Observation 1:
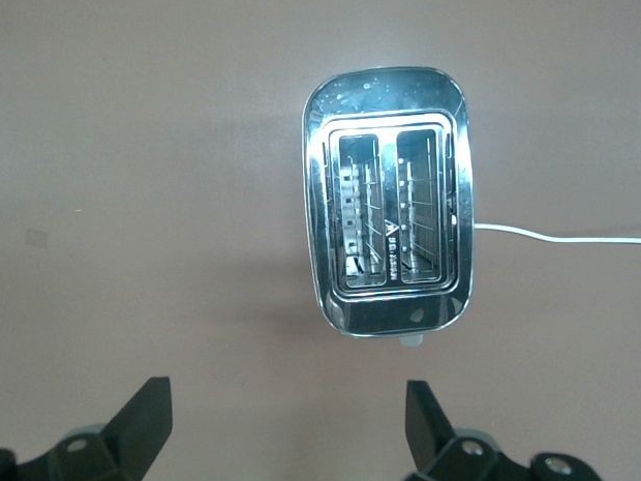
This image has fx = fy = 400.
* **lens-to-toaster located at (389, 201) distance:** 370 millimeters
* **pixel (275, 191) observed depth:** 547 millimeters
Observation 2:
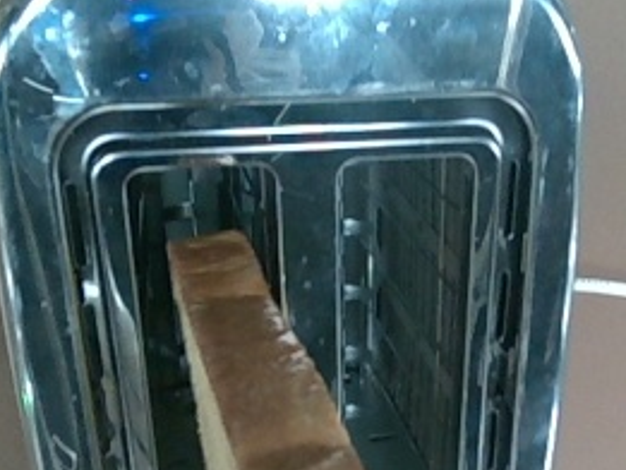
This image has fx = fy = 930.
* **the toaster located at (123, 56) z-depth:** 222 millimeters
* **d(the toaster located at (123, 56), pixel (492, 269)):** 111 millimeters
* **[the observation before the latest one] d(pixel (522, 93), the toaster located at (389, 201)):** 307 millimeters
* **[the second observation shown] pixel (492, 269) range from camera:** 259 millimeters
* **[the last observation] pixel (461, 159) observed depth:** 257 millimeters
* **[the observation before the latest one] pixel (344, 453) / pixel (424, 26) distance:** 615 millimeters
